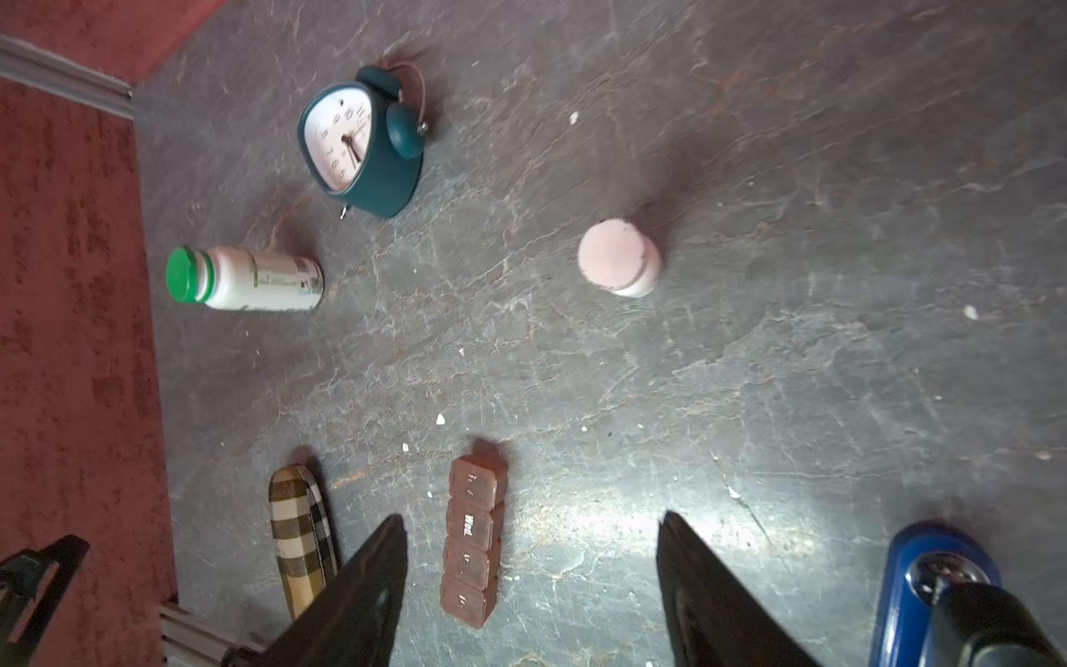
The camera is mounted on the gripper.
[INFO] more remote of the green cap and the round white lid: the green cap
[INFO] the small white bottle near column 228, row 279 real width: 4.7cm
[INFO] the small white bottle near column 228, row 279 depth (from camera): 30.1cm
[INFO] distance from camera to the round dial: 29.8cm
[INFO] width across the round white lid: 3.1cm
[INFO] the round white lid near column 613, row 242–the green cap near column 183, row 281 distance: 32.5cm
